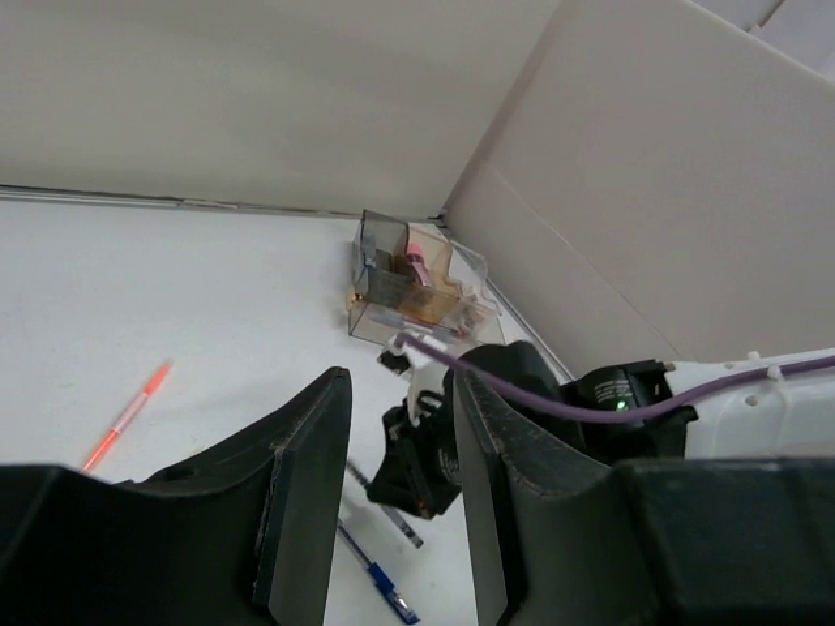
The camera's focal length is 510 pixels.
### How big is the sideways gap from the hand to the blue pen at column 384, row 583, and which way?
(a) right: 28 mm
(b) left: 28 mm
(b) left: 28 mm

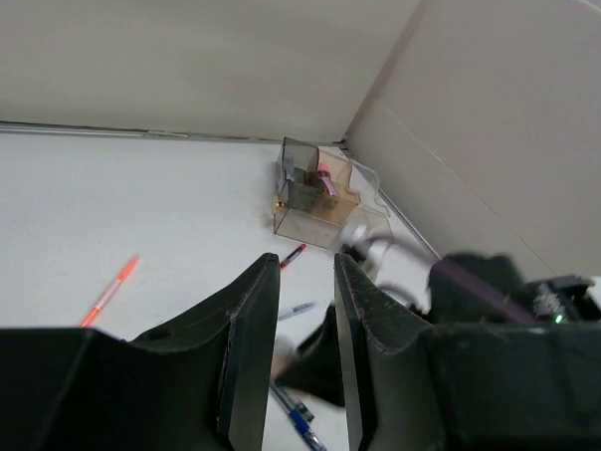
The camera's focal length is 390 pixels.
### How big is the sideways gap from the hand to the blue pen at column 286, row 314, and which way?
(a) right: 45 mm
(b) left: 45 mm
(b) left: 45 mm

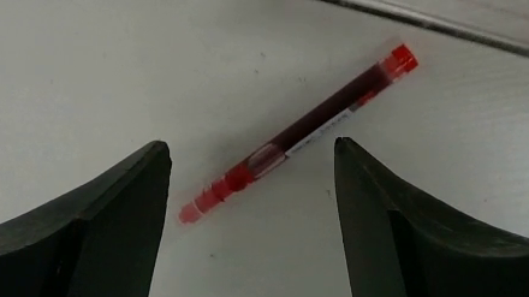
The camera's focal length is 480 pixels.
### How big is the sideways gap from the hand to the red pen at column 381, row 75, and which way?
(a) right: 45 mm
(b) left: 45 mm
(a) right: 45 mm

